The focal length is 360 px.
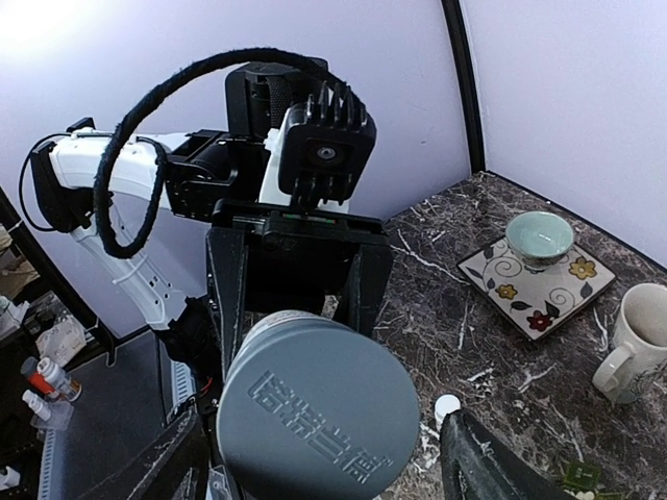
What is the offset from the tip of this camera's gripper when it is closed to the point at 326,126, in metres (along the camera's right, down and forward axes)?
(0.001, -0.098, 0.033)

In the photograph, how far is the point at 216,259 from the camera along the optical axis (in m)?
0.167

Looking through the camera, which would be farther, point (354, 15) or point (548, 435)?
point (354, 15)

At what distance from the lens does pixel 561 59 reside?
0.484 metres

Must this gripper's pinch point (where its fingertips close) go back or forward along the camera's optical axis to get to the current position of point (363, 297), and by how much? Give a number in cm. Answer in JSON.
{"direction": "forward", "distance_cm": 8.2}

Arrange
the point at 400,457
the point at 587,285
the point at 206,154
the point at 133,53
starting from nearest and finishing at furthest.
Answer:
the point at 400,457, the point at 206,154, the point at 587,285, the point at 133,53

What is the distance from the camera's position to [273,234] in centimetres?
18.4

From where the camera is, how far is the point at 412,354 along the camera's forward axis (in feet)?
1.641

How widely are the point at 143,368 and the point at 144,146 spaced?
20.66 inches

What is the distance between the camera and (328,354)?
79 mm

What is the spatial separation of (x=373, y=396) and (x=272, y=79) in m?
0.192

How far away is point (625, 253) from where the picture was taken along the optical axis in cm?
48.1

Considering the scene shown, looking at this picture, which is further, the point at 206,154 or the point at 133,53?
the point at 133,53

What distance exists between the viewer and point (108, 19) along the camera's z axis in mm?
442

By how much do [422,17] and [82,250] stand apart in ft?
2.860

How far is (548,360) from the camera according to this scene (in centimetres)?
41.0

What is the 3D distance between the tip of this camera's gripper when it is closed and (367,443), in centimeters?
1.9

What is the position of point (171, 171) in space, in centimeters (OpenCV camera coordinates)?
(-12.3, -6.4, 26.7)

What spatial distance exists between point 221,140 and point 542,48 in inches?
24.16

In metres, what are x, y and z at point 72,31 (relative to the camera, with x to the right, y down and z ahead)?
(-0.428, -0.373, 0.424)

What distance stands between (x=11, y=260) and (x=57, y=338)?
227mm

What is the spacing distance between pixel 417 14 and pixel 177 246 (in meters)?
0.716

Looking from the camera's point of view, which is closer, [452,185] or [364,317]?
[364,317]

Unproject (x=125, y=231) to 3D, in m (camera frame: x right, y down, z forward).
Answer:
(-0.271, -0.026, 0.437)

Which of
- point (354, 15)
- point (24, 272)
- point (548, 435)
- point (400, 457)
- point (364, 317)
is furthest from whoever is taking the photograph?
point (24, 272)

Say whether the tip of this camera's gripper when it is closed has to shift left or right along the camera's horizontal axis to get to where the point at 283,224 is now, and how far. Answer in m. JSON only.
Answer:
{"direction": "left", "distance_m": 0.022}

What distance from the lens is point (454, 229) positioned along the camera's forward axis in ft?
2.253
